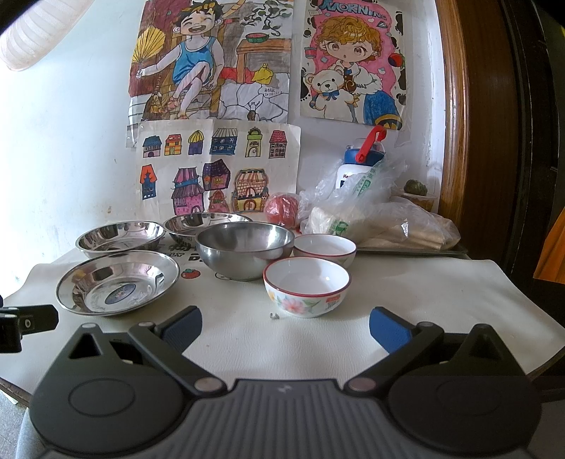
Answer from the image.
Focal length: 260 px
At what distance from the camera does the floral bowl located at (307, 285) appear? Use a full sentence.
The floral bowl located at (307, 285) is at a depth of 28.1 centimeters.
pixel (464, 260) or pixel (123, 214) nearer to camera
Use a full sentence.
Checking pixel (464, 260) against pixel (123, 214), the one with less depth is pixel (464, 260).
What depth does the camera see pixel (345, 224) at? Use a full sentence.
The z-distance from the camera to pixel (345, 224) is 38.1 centimeters.
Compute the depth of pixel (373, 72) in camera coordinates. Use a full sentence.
By my estimate, pixel (373, 72) is 48.9 centimeters from the camera.
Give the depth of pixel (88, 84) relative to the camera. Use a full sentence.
Measured from the camera, pixel (88, 84) is 41.5 centimeters away.
